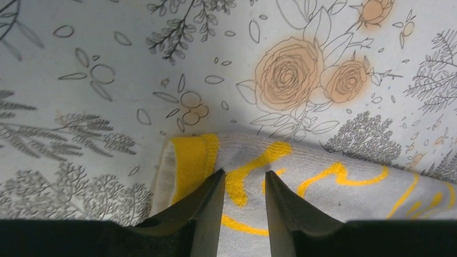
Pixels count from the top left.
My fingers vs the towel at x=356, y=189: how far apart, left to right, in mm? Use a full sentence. I need to move sideways to line up with the towel at x=356, y=189, and the move is 93 millimetres right.
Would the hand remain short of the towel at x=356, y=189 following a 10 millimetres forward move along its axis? Yes.
